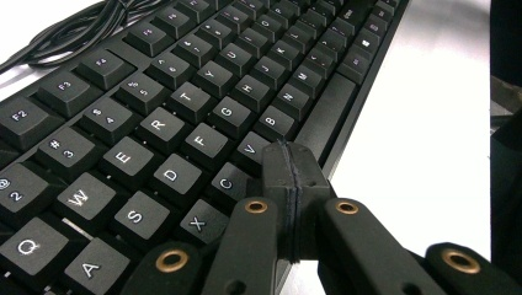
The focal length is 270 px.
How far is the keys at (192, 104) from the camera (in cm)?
11.5
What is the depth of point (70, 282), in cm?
7.9
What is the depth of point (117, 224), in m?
0.09
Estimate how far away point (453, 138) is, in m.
0.17
